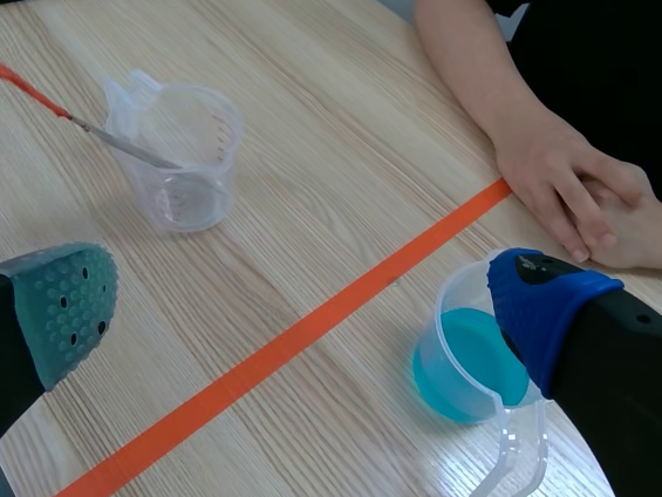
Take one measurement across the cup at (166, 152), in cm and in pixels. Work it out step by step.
Real size ~ 10.8 cm
Edges: (156, 224), (177, 84)
Apparent size = sqrt((177 - 156)**2 + (224 - 84)**2) = 142 px
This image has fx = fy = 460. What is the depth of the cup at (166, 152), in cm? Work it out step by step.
Depth = focal length * real size / apparent size = 460 * 10.8 / 142 = 35.0 cm
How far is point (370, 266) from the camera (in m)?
0.387
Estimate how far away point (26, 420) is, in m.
0.280
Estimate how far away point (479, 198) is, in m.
0.453
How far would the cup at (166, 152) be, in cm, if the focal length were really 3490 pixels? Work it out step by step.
Depth = focal length * real size / apparent size = 3490 * 10.8 / 142 = 265.4 cm
